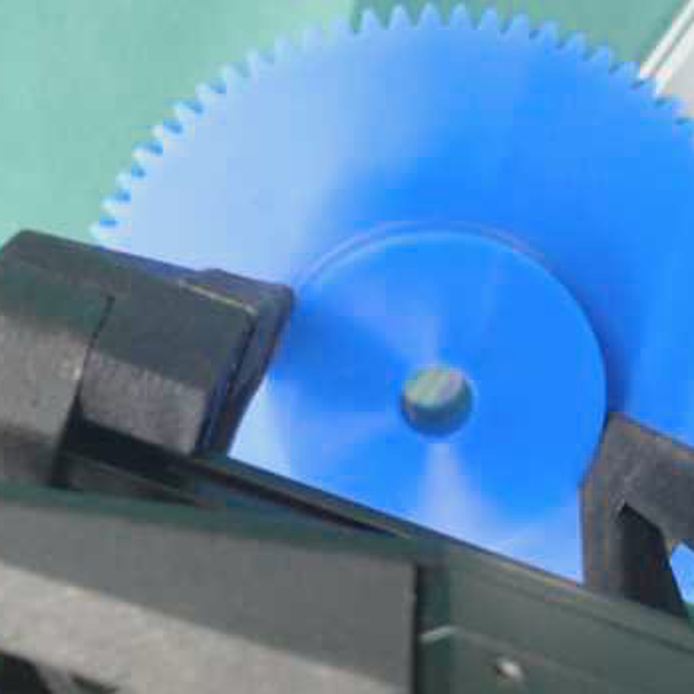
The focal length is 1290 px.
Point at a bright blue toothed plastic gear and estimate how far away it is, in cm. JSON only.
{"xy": [478, 199], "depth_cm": 17.3}
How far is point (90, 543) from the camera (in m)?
0.10
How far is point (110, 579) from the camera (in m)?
0.09
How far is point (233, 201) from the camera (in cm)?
17.2
